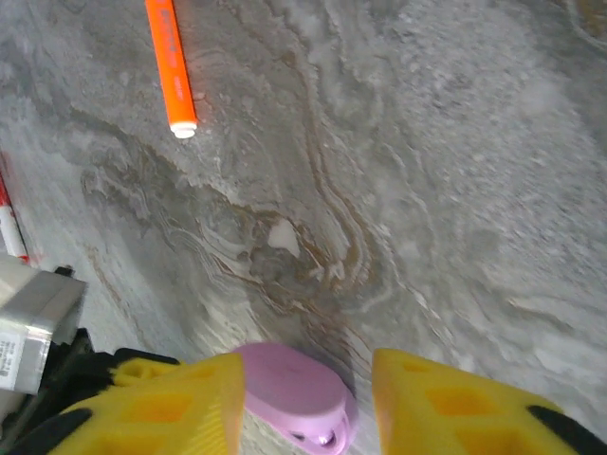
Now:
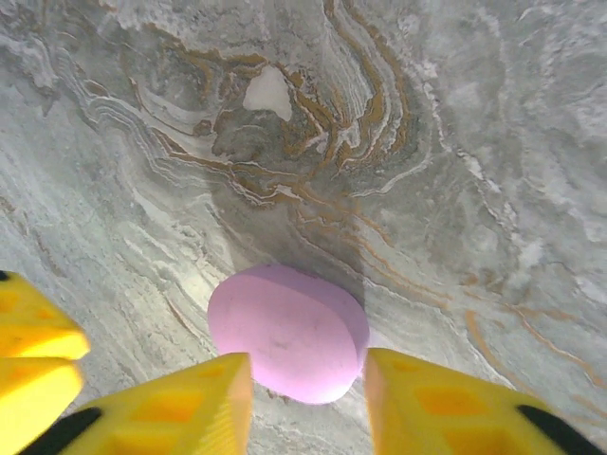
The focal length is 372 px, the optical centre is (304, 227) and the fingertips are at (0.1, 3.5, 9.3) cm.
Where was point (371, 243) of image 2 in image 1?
[357, 347]
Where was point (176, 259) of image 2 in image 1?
[228, 346]
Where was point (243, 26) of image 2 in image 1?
[265, 191]
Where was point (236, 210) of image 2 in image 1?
[267, 316]
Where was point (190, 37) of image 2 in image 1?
[232, 195]
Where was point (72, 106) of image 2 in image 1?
[159, 233]
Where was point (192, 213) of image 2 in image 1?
[237, 315]
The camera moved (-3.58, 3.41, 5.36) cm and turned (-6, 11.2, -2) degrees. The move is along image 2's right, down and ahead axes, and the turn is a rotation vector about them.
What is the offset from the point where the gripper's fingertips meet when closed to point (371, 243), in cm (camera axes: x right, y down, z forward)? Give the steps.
Match in image 1: (357, 347)
Lens distortion: small
With the camera's turn undone = (357, 347) rotated by (6, -11.2, 2) degrees = (280, 305)
Disparity in x = 280 - 371 = -91 px
Pixels from centre = 280 - 304 = -24 px
Depth = (focal length × move right - pixels from centre × move ahead) / disparity = (372 × (-3.58) - (-24) × 5.36) / (-91) = (-1331.76 - (-128.64)) / (-91) = -1203.12 / (-91) = 13.2 cm
Right of the camera = (x - centre x) × depth / focal length = (371 - 304) × 13.2 / 372 = 2.4 cm
Down from the camera = (y - centre y) × depth / focal length = (243 - 227) × 13.2 / 372 = 0.6 cm
From the fingertips = (right, down, depth) - fingertips = (2.4, 0.6, 13.2) - (0.1, 3.5, 9.3) = (2.3, -2.9, 3.9) cm
Would the fingertips close on that exact spot? no
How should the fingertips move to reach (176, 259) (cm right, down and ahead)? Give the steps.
Match in image 1: (228, 346)
Lens distortion: small
With the camera's turn undone = (228, 346) rotated by (6, -11.2, 2) degrees = (148, 306)
Disparity in y = 306 - 259 = 47 px
Pixels from centre = 306 - 227 = 79 px
Depth = (focal length × move down - pixels from centre × move ahead) / disparity = (372 × 3.41 - 79 × 5.36) / 47 = (1268.52 - 423.44) / 47 = 845.08 / 47 = 18.0 cm
Right of the camera = (x - centre x) × depth / focal length = (176 - 304) × 18.0 / 372 = -6.2 cm
Down from the camera = (y - centre y) × depth / focal length = (259 - 227) × 18.0 / 372 = 1.5 cm
From the fingertips = (right, down, depth) - fingertips = (-6.2, 1.5, 18.0) - (0.1, 3.5, 9.3) = (-6.3, -2.0, 8.7) cm
Would the fingertips close on that exact spot? no
